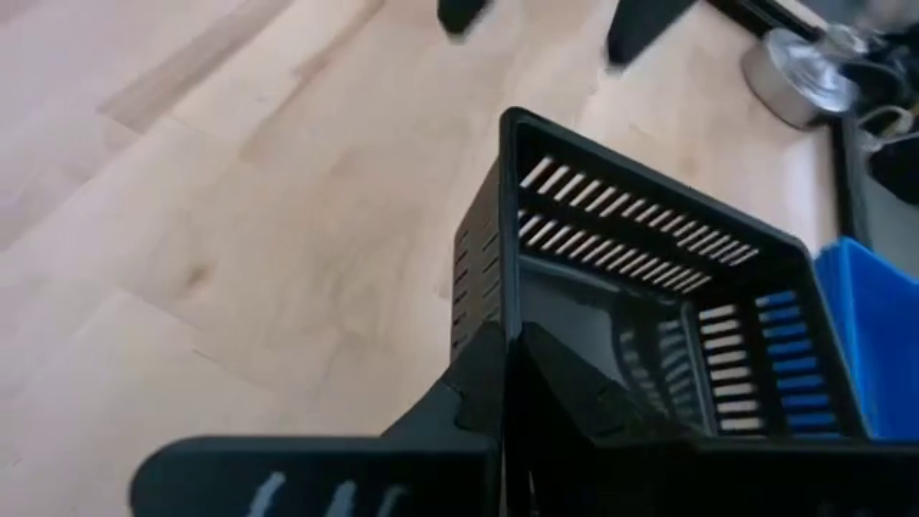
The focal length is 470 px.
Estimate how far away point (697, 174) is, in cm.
42.5
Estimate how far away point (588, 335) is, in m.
0.178
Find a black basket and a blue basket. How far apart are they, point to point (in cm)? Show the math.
Black basket: pixel (605, 256), depth ≈ 18.5 cm
Blue basket: pixel (872, 293), depth ≈ 34.5 cm
Offset in the image plane ≈ 25.2 cm
Depth offset = 34.5 − 18.5 = 16.0 cm
Straight-line distance = √(offset in the image plane² + depth offset²) = √(25.2² + 16.0²) = 29.9 cm
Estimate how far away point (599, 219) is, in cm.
16.9
